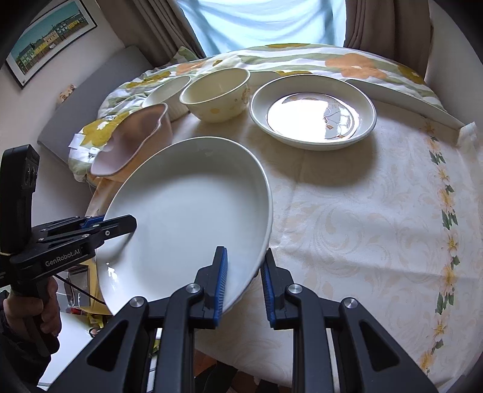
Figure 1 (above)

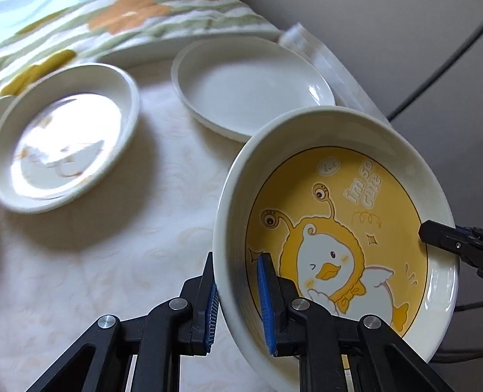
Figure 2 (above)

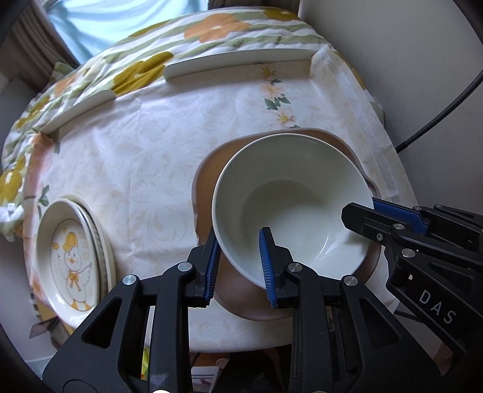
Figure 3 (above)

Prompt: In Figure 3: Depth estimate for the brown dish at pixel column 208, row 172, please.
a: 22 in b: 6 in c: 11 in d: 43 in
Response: b

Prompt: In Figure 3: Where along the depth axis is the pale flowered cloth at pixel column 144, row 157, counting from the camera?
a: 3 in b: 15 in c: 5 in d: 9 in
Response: d

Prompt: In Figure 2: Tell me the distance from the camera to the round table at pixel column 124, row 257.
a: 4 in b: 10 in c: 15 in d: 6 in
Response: d

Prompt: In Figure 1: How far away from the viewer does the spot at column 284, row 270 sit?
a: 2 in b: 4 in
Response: b

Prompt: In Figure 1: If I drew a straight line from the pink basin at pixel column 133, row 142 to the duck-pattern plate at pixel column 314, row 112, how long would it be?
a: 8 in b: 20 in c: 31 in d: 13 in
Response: d

